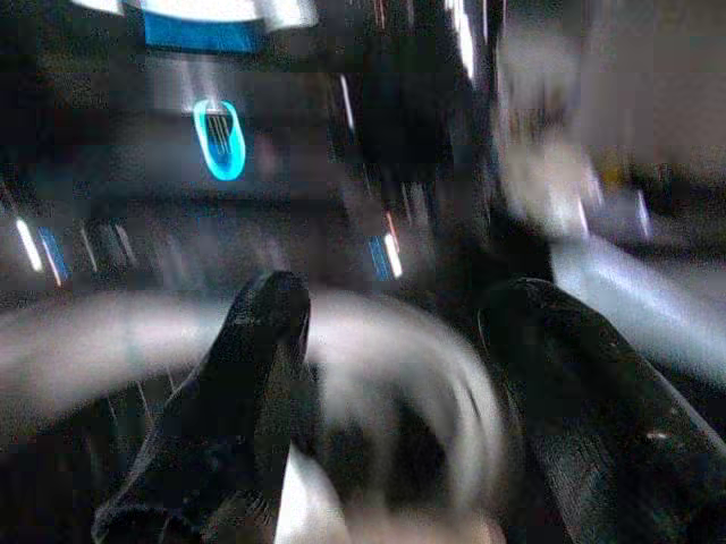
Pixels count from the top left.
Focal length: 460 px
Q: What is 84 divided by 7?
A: 84 divided by 7 is 12.
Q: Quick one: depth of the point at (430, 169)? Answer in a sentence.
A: Looking through the camera, the point at (430, 169) is about 14.9 inches away.
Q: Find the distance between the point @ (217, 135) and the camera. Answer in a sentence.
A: The point @ (217, 135) has a depth from the camera of 14.4 inches.
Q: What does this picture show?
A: A dark, motion-blurred view past two black gripper fingers, with a pale curved object between them and a glowing cyan ring on a dark machine-like surface behind.
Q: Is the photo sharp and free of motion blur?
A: No, it is heavily blurred.
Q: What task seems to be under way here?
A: Unclear; perhaps moving the gripper near some equipment.
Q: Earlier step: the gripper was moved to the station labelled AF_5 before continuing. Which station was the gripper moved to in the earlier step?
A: AF_5
